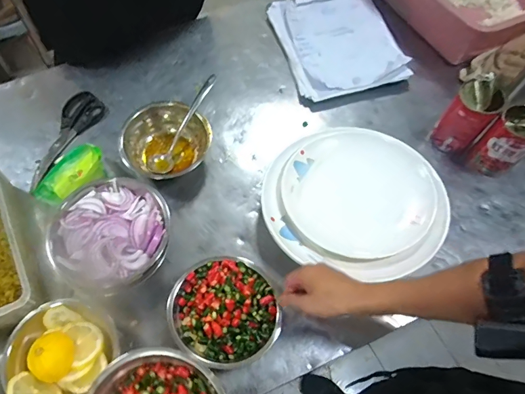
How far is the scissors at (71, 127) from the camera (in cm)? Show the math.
Opposite edges: (106, 106), (29, 188)
Actual size parallel to the image plane ≈ 21.9 cm
Size in pixels = √((106 - 29)² + (188 - 106)²) = 112 px
Focal length ≈ 390 px
Distance = focal length · actual size / size in pixels = 390 · 21.9 / 112 = 76.3 cm
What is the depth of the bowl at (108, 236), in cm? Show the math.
Opposite edges: (46, 241), (169, 241)
Actual size parallel to the image plane ≈ 20.0 cm
Size in pixels = 169 - 46 = 123 px
Distance = focal length · actual size / size in pixels = 390 · 20.0 / 123 = 63.4 cm
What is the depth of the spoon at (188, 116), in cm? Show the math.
Opposite edges: (211, 75), (161, 173)
Actual size parallel to the image plane ≈ 20.7 cm
Size in pixels = √((211 - 161)² + (173 - 75)²) = 110 px
Distance = focal length · actual size / size in pixels = 390 · 20.7 / 110 = 73.4 cm
